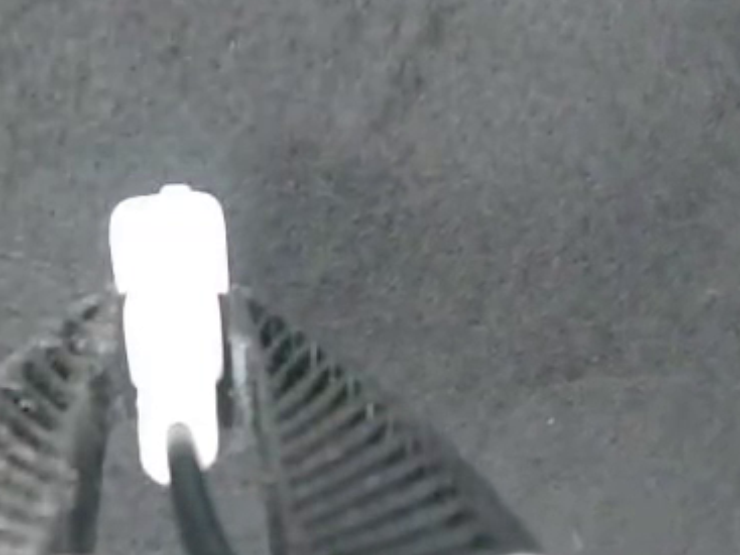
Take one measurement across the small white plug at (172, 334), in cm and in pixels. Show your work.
Actual size ≈ 1.3 cm
Edges: (125, 339), (221, 329)
Size in the image = √((221 - 125)² + (339 - 329)²) = 97 px
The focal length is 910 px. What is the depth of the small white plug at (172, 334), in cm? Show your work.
Distance from the camera = focal length · actual size / size in the image = 910 · 1.3 / 97 = 12.2 cm
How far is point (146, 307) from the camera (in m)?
0.12
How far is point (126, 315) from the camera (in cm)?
12.4
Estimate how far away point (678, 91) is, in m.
0.16
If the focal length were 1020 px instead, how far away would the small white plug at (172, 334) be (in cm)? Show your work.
Distance from the camera = focal length · actual size / size in the image = 1020 · 1.3 / 97 = 13.7 cm
